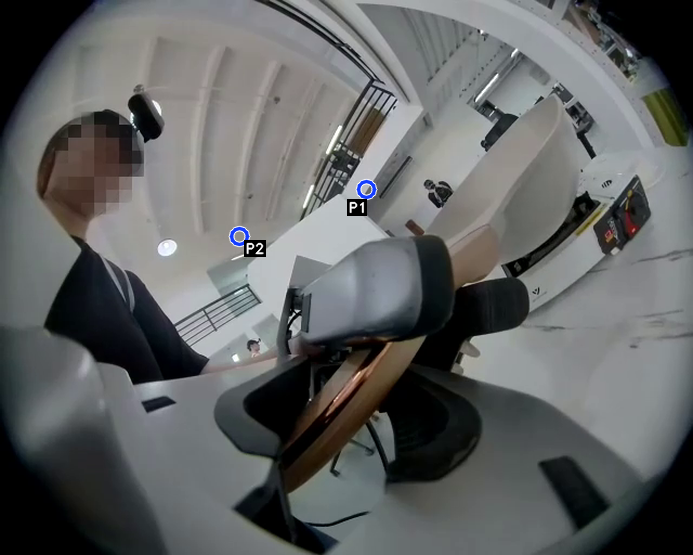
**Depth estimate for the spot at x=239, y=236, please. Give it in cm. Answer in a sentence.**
The spot at x=239, y=236 is at a depth of 563 cm.

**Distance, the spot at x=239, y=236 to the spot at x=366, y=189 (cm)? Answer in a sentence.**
The straight-line distance between the spot at x=239, y=236 and the spot at x=366, y=189 is 527 cm.

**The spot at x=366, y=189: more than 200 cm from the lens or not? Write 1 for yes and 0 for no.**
1

